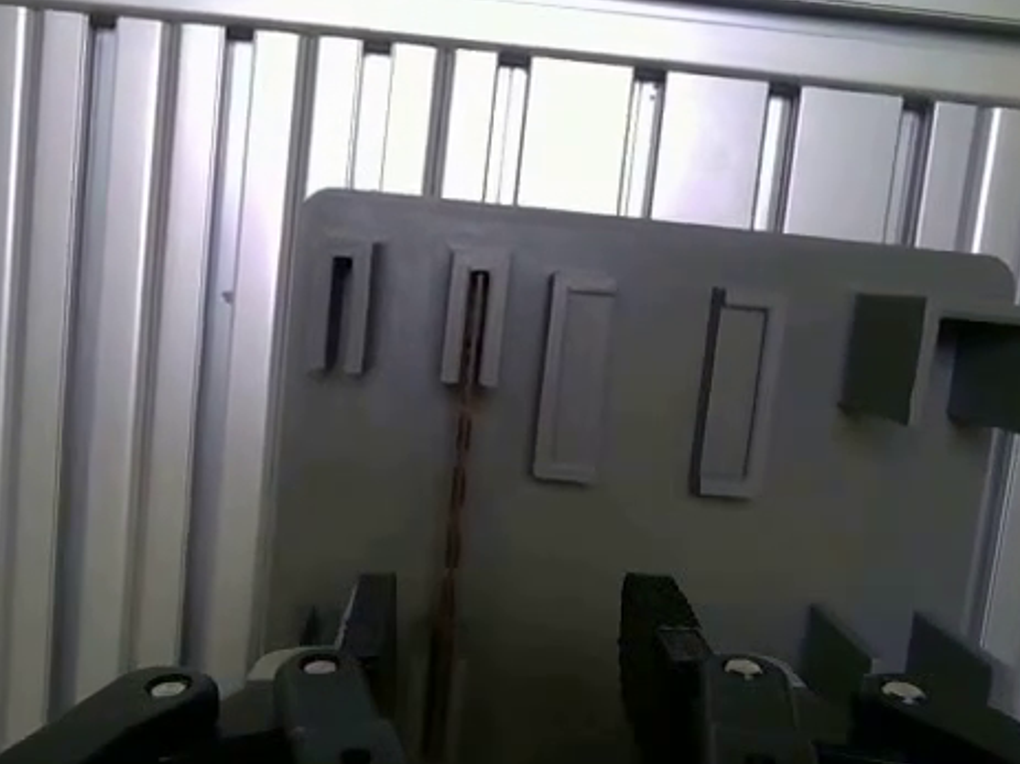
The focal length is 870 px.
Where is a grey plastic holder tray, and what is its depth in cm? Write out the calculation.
Pixel: (752, 417)
Edges: (276, 484), (975, 553)
Apparent size = √((975 - 276)² + (553 - 484)²) = 702 px
Real size ≈ 20.7 cm
Depth = focal length · real size / apparent size = 870 · 20.7 / 702 = 25.7 cm
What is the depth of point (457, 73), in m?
0.250
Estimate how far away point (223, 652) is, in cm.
26.5
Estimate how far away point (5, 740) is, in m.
0.267
